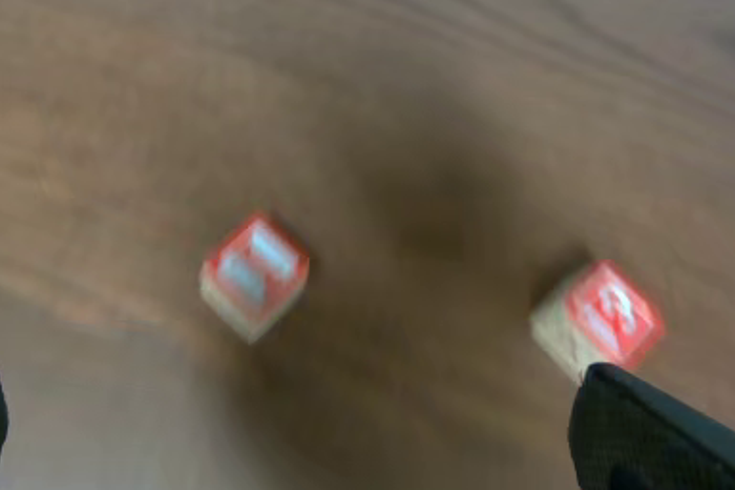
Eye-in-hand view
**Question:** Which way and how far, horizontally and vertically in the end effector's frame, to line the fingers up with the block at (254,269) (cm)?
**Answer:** 1.0 centimetres left, then 6.1 centimetres down.

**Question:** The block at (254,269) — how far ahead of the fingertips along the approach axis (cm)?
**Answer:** 12.1 centimetres.

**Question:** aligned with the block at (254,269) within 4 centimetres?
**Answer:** No.

